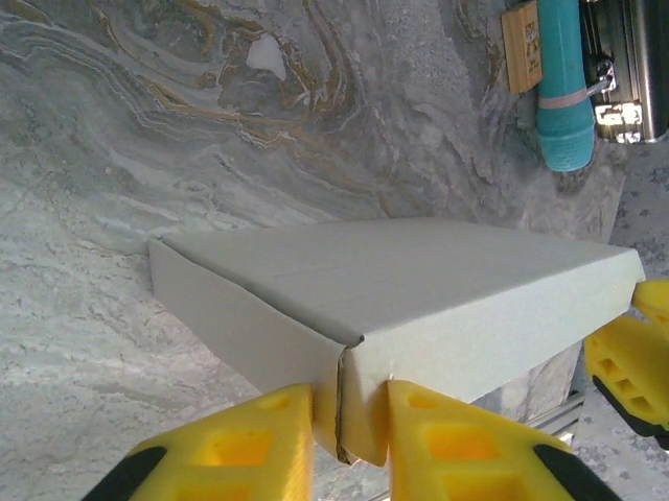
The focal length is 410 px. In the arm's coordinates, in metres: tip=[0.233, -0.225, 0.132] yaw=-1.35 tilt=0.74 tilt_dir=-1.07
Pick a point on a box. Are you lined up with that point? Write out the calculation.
Box: at (418, 292)
Going straight down, the gripper lands at: (345, 405)
Error right in the picture ≈ 0.035 m
Error up in the picture ≈ 0.016 m
Picture right, in the arm's axes = (cos(yaw), sin(yaw)) = (cos(-1.35), sin(-1.35)) = (0.219, -0.976)
Picture up, in the arm's axes = (-sin(yaw), cos(yaw)) = (0.976, 0.219)
Move = error right * picture right + error up * picture up = 0.035 * (0.219, -0.976) + 0.016 * (0.976, 0.219) = (0.023, -0.031) m
Target = tip + move = (0.233, -0.225) + (0.023, -0.031) = (0.256, -0.256) m
Distance to move = sqrt(0.023^2 + (-0.031)^2) = 0.039 m
Lined up (within 0.02 m)? 0.039 >= 0.02, so no
